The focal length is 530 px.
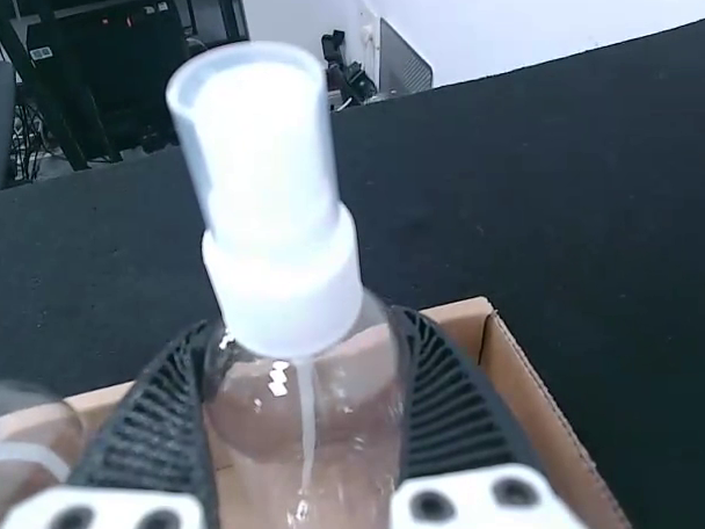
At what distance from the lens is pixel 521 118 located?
11.28 inches

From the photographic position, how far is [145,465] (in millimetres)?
86

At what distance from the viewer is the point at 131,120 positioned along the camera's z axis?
3.770 ft

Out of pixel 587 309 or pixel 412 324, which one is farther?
pixel 587 309

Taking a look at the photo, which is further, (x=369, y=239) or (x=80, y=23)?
(x=80, y=23)

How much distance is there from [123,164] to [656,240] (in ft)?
0.861

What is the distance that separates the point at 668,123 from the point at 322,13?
3.556 feet

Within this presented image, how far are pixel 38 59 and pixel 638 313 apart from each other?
1.085m

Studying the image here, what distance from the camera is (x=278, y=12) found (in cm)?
121.2

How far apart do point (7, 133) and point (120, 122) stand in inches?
28.09

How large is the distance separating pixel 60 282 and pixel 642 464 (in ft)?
0.769

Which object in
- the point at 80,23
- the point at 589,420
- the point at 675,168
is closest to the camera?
the point at 589,420

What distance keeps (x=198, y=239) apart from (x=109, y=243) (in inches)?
1.69

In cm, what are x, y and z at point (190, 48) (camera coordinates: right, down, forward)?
(-37.1, -49.6, 119.7)

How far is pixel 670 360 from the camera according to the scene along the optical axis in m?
0.188

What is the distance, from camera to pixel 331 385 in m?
0.107

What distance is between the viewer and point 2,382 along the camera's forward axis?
0.652 feet

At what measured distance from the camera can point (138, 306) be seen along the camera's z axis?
219 millimetres

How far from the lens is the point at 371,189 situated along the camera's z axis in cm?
25.7

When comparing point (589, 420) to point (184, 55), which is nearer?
point (589, 420)

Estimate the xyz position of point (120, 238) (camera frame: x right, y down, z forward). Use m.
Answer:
(-0.109, -0.012, 0.246)

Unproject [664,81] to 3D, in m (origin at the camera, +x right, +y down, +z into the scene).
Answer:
(0.175, -0.102, 0.298)

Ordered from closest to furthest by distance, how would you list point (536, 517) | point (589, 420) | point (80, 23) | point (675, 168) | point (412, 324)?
1. point (536, 517)
2. point (412, 324)
3. point (589, 420)
4. point (675, 168)
5. point (80, 23)
